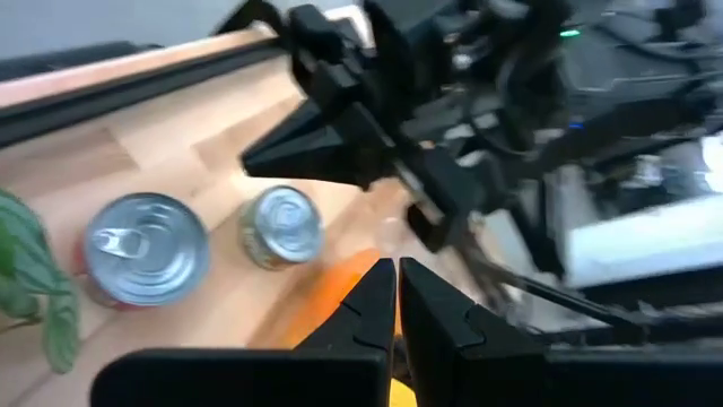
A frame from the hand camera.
Q1. Tell me the distance between the camera and pixel (321,152). Answer in a sentence.
A1. The depth is 215 millimeters.

Q2. Tell me the distance between the camera and pixel (252,237). Answer in a sentence.
A2. The depth is 344 millimeters.

Q3. Tell me the distance between the camera and pixel (209,297). Answer in a sentence.
A3. The depth is 314 millimeters.

